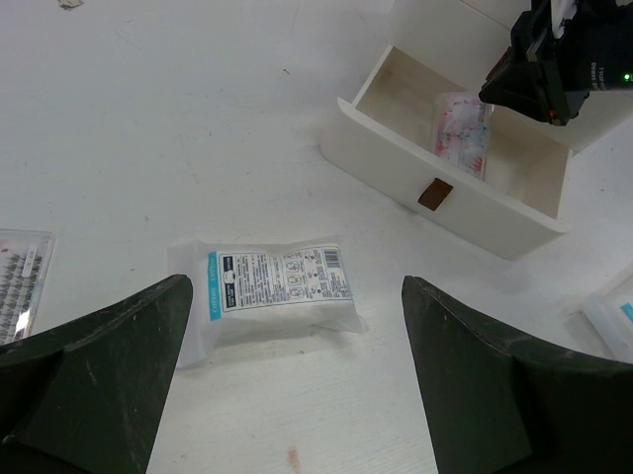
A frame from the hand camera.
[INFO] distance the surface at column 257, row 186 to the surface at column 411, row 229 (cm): 17.6
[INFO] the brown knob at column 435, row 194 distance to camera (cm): 39.5
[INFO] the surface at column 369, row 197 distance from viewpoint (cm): 43.7
